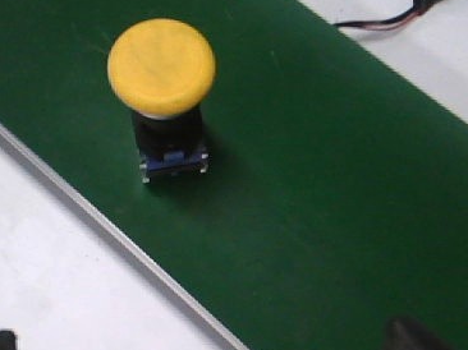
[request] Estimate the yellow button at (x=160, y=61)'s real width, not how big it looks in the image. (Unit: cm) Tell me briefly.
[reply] My estimate is 3.6 centimetres.
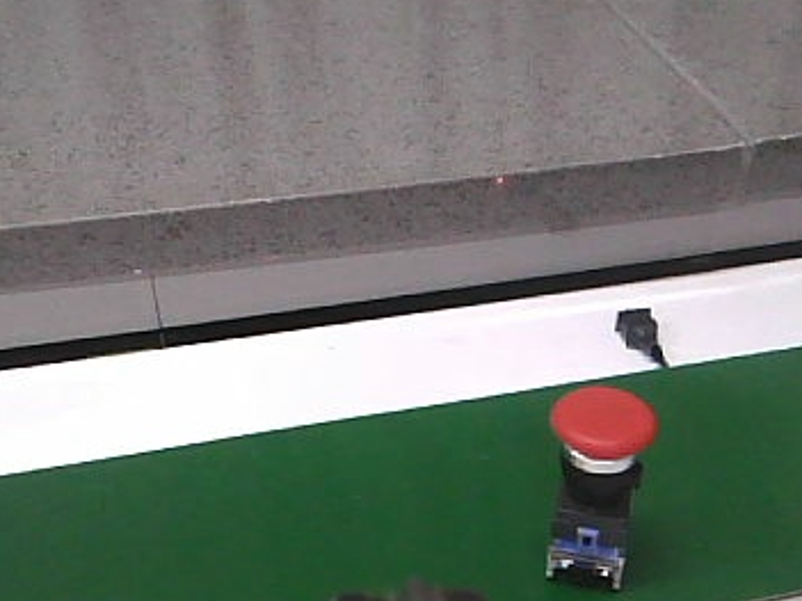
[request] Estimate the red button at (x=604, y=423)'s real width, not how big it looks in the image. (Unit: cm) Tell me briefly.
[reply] My estimate is 3.9 centimetres.
